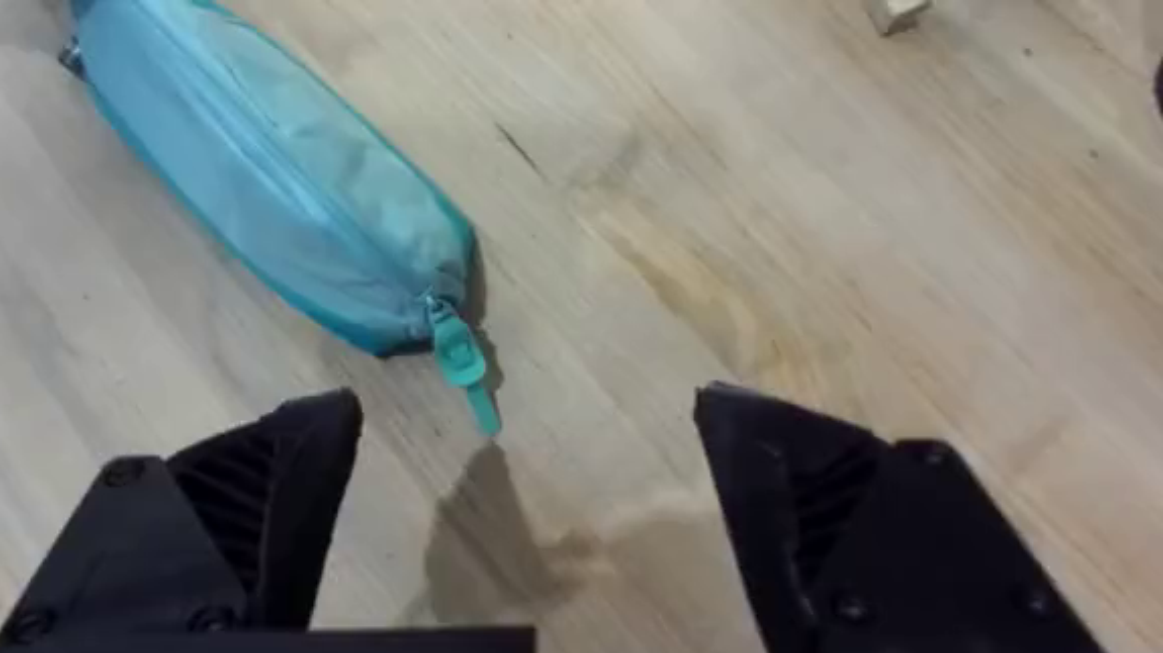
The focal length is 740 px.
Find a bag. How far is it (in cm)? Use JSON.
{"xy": [288, 174], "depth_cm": 26.3}
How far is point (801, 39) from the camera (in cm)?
34.1
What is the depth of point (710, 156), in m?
0.34
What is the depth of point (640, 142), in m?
0.34
